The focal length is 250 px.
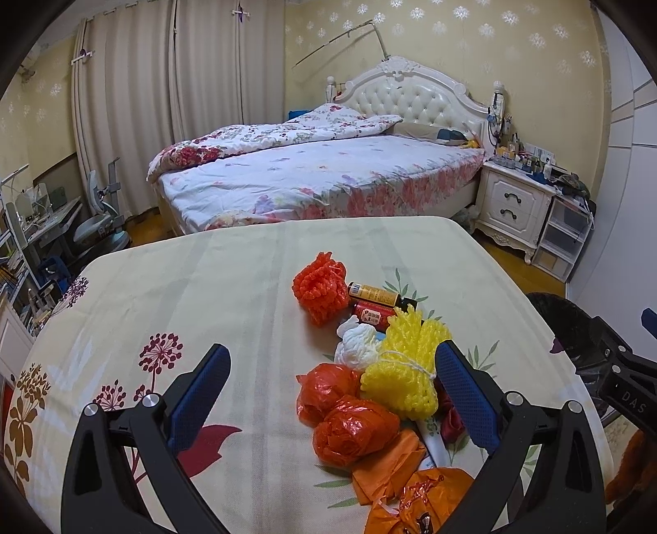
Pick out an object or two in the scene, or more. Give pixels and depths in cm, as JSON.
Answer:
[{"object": "desk", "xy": [164, 296], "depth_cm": 27.3}]

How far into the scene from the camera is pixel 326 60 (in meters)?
2.134

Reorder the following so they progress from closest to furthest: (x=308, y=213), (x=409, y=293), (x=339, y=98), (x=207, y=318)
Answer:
1. (x=207, y=318)
2. (x=409, y=293)
3. (x=308, y=213)
4. (x=339, y=98)

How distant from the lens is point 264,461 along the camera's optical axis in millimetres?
137

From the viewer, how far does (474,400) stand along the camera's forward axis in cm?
7.1

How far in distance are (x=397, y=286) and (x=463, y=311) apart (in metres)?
0.082

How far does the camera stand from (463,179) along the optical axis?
1.176 meters

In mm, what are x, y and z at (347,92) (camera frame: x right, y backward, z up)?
(157, -2145, 1938)

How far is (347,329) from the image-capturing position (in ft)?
0.642

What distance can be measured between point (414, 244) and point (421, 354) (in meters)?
0.234

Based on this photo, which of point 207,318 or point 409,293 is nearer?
point 207,318

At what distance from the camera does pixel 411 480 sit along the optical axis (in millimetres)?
113

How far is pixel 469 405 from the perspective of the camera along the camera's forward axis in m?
0.074

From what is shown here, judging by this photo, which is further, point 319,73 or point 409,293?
point 319,73

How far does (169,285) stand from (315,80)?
318.5cm

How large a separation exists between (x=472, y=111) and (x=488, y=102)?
171 mm

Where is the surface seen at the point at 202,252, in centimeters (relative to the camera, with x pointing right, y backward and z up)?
(-20.0, -35.1, 3.7)

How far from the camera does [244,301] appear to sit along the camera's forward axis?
0.880 feet
